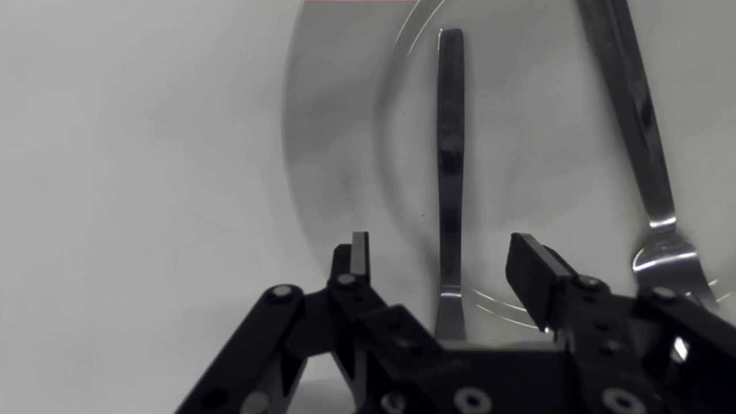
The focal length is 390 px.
Question: What's nearer the camera in this picture, pixel x=180, y=23 or pixel x=26, y=265?
Answer: pixel x=180, y=23

Question: What's the depth of pixel x=337, y=374 in this frame? (Unit: centimeters)
Answer: 22.3

Question: Check: pixel x=604, y=194 nearer than 40 cm to camera? (yes/no)
Answer: Yes

Question: Please give distance of pixel x=180, y=23 from pixel x=373, y=166. (Unit: centimeters)
Answer: 12.1

Question: How distant is pixel x=26, y=265 from pixel x=337, y=374? (Unit: centimeters)
Answer: 20.9

